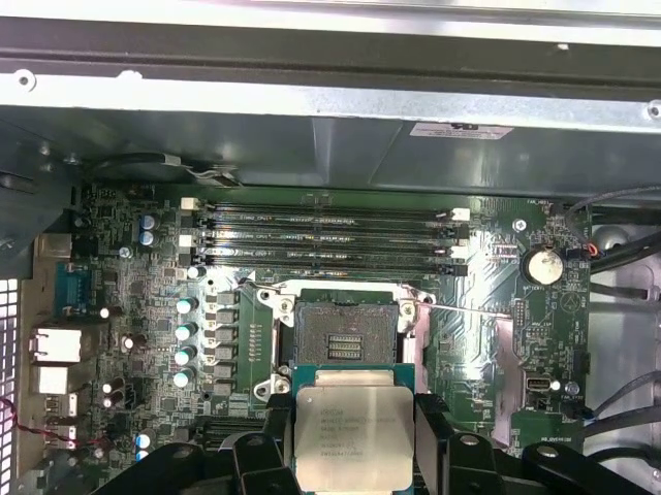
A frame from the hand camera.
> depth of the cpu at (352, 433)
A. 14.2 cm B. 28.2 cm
A
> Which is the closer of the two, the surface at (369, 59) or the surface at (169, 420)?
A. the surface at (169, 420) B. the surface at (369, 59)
B
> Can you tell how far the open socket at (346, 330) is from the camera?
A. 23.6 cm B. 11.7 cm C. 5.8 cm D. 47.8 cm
A
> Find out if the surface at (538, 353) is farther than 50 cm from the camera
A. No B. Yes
A
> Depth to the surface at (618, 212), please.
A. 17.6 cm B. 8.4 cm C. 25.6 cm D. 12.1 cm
C
